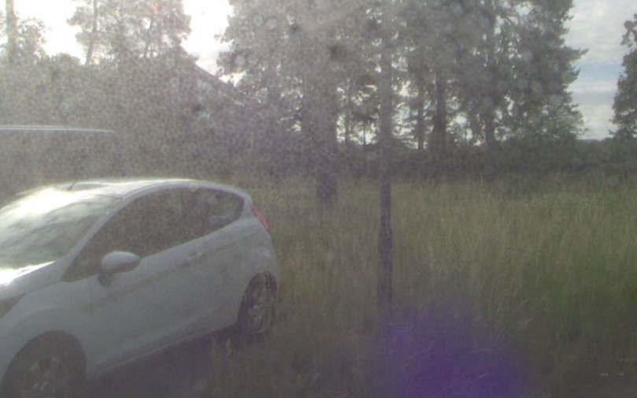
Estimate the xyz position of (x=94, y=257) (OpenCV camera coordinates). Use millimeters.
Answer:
(-1484, 368, 5084)

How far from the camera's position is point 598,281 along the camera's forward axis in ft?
23.0

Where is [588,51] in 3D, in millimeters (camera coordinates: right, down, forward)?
(15865, -8345, 45648)

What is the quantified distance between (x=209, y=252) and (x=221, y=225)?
38cm

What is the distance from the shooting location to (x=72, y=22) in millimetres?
66735

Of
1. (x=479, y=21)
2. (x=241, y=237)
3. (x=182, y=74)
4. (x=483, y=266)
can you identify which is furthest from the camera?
(x=182, y=74)

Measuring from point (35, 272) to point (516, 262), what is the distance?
3.23 metres

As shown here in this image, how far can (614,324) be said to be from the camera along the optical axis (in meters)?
6.67

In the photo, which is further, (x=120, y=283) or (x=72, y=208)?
(x=72, y=208)

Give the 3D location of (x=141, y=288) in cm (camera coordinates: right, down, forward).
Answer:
(-125, 60, 543)

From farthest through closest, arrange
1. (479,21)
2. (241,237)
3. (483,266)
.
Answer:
1. (479,21)
2. (241,237)
3. (483,266)

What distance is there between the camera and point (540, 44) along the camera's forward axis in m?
46.4

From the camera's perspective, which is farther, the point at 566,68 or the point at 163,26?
the point at 163,26

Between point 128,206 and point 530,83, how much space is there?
1778 inches

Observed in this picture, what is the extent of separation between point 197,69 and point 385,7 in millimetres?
58628

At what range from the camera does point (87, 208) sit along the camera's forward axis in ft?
22.5

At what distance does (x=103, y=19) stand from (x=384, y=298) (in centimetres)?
6633

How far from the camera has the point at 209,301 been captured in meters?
6.18

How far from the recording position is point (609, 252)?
705cm

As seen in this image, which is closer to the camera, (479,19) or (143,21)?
(479,19)

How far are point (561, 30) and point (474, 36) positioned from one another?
6052 millimetres

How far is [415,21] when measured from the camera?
5215cm

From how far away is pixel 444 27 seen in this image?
46.0 metres
